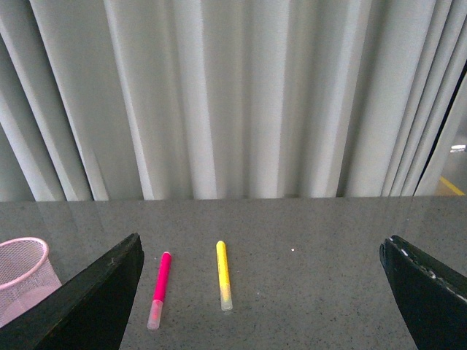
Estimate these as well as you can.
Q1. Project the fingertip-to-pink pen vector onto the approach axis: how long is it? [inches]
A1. 9.2

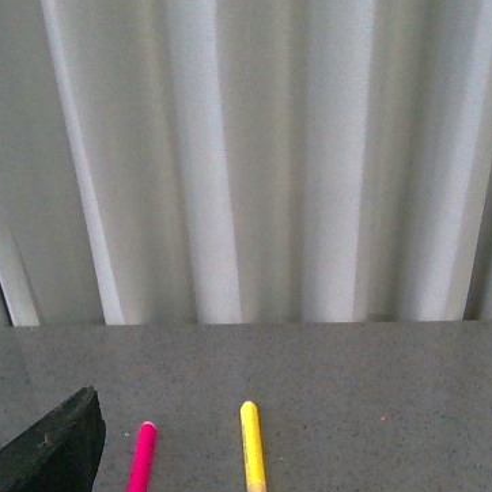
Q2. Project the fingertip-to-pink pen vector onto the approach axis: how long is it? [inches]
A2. 9.0

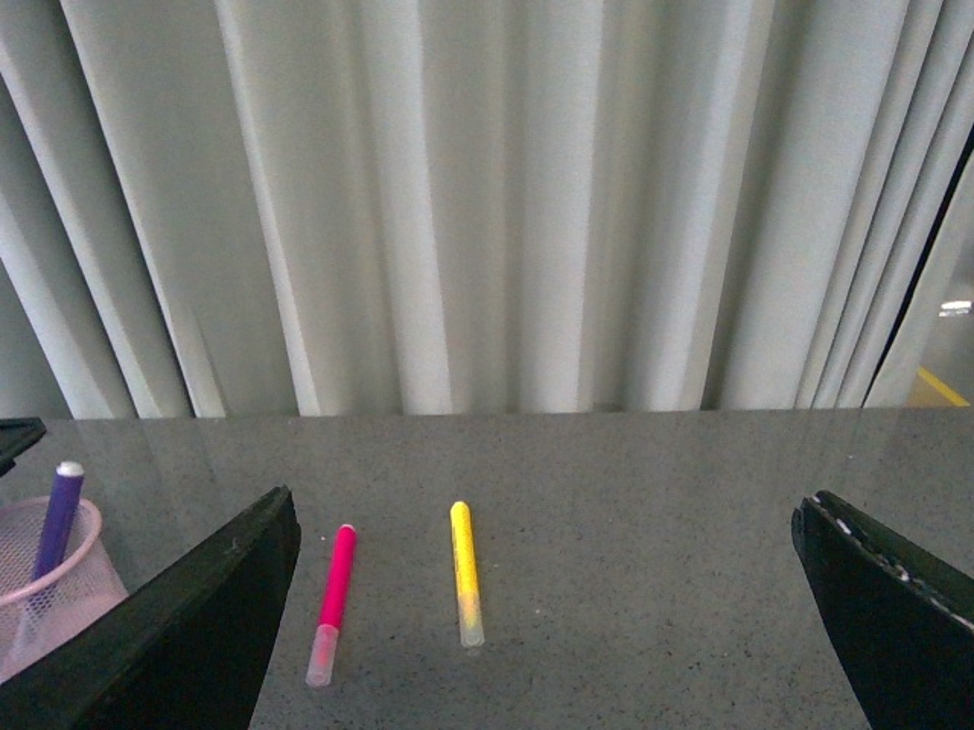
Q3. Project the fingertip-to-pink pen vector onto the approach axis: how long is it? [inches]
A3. 9.4

